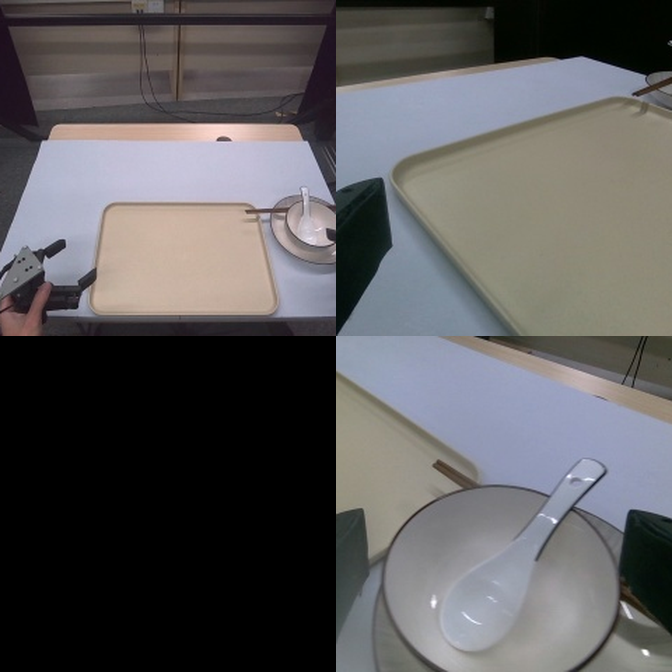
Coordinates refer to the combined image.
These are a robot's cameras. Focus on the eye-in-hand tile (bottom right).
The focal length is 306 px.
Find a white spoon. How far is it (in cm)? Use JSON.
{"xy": [520, 560], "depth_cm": 17.7}
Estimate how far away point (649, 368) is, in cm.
130.5
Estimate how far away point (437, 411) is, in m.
0.403
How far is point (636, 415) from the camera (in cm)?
37.9
